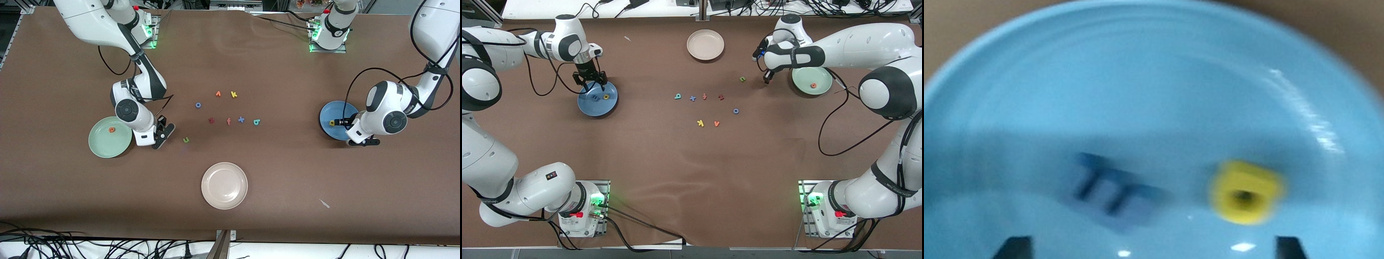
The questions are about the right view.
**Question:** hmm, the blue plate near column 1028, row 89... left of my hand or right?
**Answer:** left

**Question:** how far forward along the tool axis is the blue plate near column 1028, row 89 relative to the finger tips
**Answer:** 1.0 in

